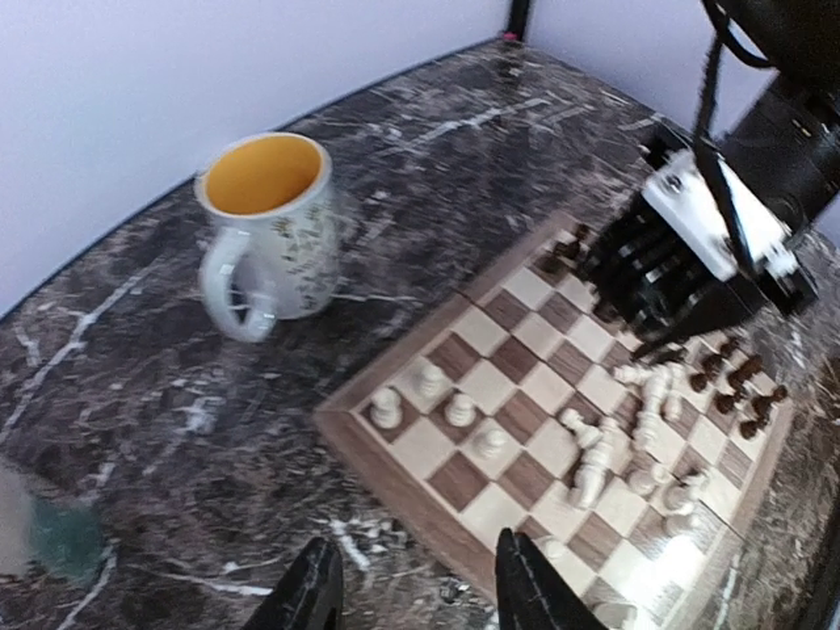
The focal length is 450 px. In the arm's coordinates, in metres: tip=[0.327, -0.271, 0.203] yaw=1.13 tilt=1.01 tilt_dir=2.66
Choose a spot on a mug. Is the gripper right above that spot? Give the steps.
Mug: at (267, 196)
Going straight down, the gripper lands at: (401, 573)
Gap right in the picture ≈ -0.103 m
Gap up in the picture ≈ 0.247 m
Picture right, in the arm's axes = (cos(yaw), sin(yaw)) = (cos(1.13), sin(1.13)) = (0.427, 0.904)
Picture up, in the arm's axes = (-sin(yaw), cos(yaw)) = (-0.904, 0.427)
Move = gap right × picture right + gap up × picture up = -0.103 × (0.427, 0.904) + 0.247 × (-0.904, 0.427) = (-0.267, 0.012) m
New position = tip + move = (0.327, -0.271) + (-0.267, 0.012) = (0.060, -0.259) m
Length of the move = √((-0.267)² + 0.012²) = 0.267 m
Lined up (within 0.02 m)? 0.267 ≥ 0.02, so no
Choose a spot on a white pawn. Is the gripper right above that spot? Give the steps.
White pawn: at (386, 414)
Going straight down, the gripper lands at: (401, 573)
Gap right in the picture ≈ -0.010 m
Gap up in the picture ≈ 0.096 m
Picture right, in the arm's axes = (cos(yaw), sin(yaw)) = (cos(1.13), sin(1.13)) = (0.427, 0.904)
Picture up, in the arm's axes = (-sin(yaw), cos(yaw)) = (-0.904, 0.427)
Move = gap right × picture right + gap up × picture up = -0.010 × (0.427, 0.904) + 0.096 × (-0.904, 0.427) = (-0.091, 0.032) m
New position = tip + move = (0.327, -0.271) + (-0.091, 0.032) = (0.236, -0.239) m
Length of the move = √((-0.091)² + 0.032²) = 0.096 m
Lined up (within 0.02 m)? 0.096 ≥ 0.02, so no
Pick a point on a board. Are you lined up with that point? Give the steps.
Board: at (517, 341)
Going straight down, the gripper lands at: (401, 573)
Gap right in the picture ≈ 0.081 m
Gap up in the picture ≈ 0.153 m
Picture right, in the arm's axes = (cos(yaw), sin(yaw)) = (cos(1.13), sin(1.13)) = (0.427, 0.904)
Picture up, in the arm's axes = (-sin(yaw), cos(yaw)) = (-0.904, 0.427)
Move = gap right × picture right + gap up × picture up = 0.081 × (0.427, 0.904) + 0.153 × (-0.904, 0.427) = (-0.104, 0.139) m
New position = tip + move = (0.327, -0.271) + (-0.104, 0.139) = (0.223, -0.132) m
Length of the move = √((-0.104)² + 0.139²) = 0.174 m
Lined up (within 0.02 m)? 0.174 ≥ 0.02, so no
